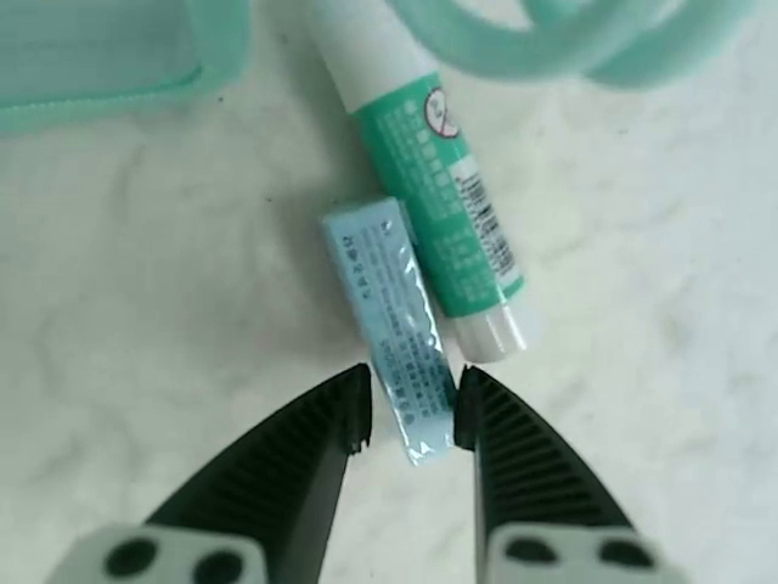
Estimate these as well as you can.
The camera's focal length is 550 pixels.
<question>What's the distance between the light-blue eraser seen at (395, 321) and the green glue stick seen at (440, 201)? Roughly is fine.</question>
<answer>My estimate is 30 mm.</answer>
<question>Width of the light-blue eraser seen at (395, 321) please. Roughly is fine.</question>
<answer>Probably around 17 mm.</answer>
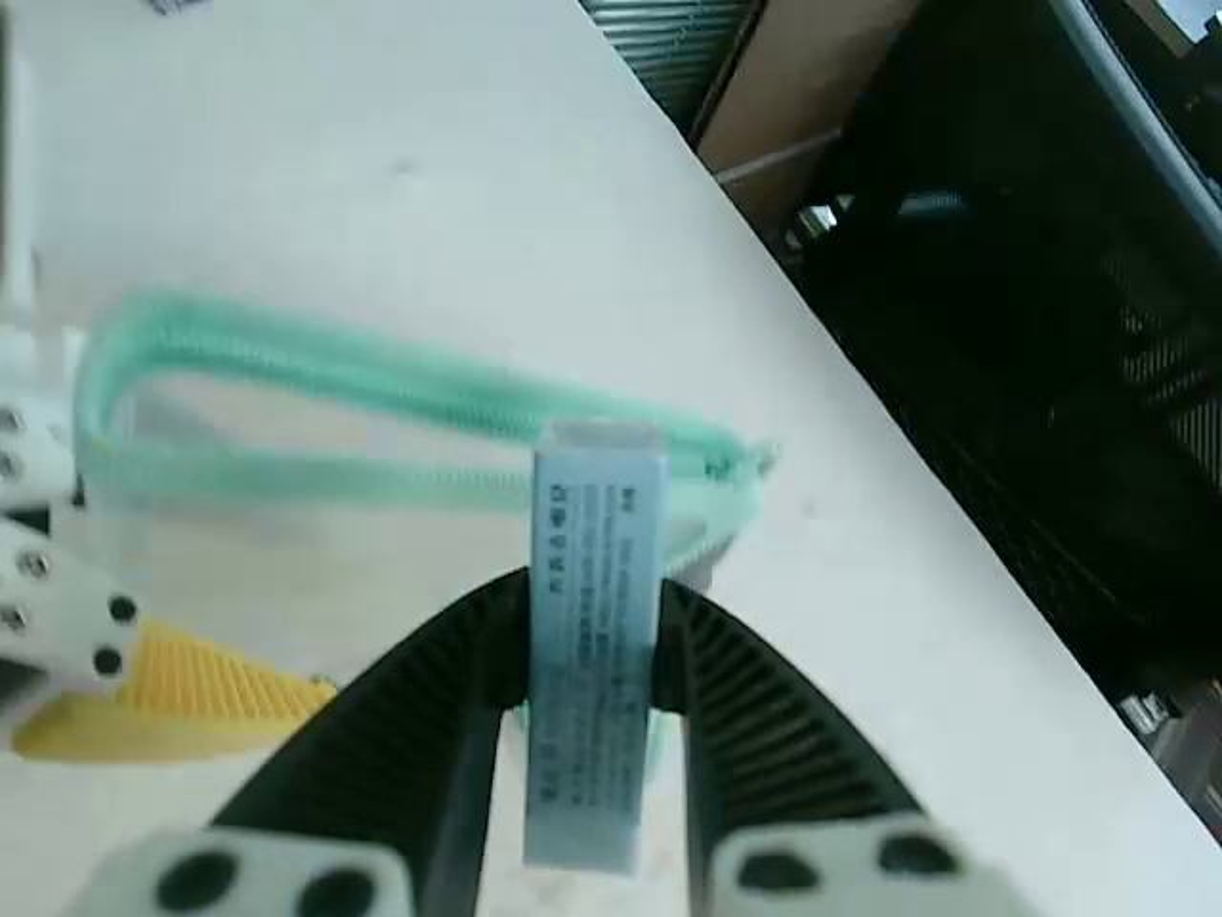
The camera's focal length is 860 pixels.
<question>Width of the small white stationery stick seen at (596, 518) please. Roughly is fine.</question>
<answer>Probably around 17 mm.</answer>
